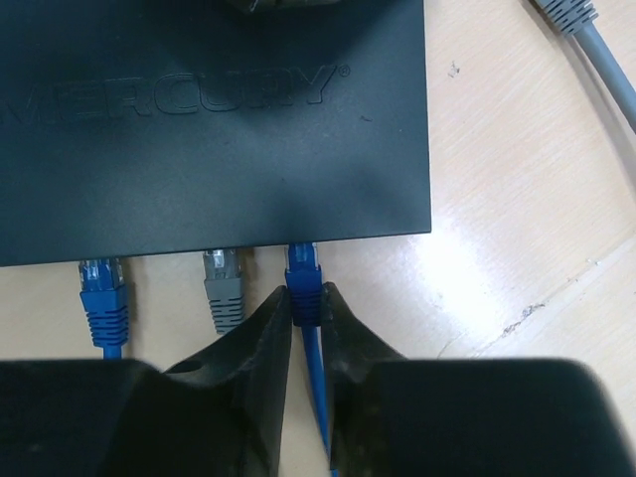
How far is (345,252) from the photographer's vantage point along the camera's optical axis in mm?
152

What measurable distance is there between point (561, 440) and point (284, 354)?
9.0 centimetres

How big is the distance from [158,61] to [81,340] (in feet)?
0.349

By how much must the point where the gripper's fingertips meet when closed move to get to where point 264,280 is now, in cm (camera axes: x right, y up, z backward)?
(-1.6, 0.4, -0.2)

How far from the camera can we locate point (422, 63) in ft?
0.404

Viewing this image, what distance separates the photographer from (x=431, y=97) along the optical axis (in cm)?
14.7

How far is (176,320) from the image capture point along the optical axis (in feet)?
0.495

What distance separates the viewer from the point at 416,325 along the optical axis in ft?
0.518

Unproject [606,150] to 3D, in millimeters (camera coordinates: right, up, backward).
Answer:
(114, 36, -154)

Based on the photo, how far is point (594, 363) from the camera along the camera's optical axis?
16.5 centimetres

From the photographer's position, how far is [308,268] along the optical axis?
5.50 inches

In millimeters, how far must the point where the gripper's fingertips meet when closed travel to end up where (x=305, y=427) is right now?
58

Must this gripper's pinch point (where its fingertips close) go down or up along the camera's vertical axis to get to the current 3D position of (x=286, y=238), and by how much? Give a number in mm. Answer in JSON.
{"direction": "up", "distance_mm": 20}

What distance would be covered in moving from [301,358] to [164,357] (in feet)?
0.175

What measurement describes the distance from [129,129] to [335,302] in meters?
0.084

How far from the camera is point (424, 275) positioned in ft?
0.509

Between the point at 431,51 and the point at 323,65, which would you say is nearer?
the point at 323,65

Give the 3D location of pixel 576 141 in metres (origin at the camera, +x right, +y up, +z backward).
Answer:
(0.101, 0.039, -0.152)

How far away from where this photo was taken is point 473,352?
0.528 feet

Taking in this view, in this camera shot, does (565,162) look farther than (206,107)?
Yes

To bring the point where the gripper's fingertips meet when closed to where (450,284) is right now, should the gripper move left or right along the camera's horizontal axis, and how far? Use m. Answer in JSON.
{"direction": "right", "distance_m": 0.057}

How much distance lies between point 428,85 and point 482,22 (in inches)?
1.20

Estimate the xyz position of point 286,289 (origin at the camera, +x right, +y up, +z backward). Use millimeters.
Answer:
(-11, -17, -136)
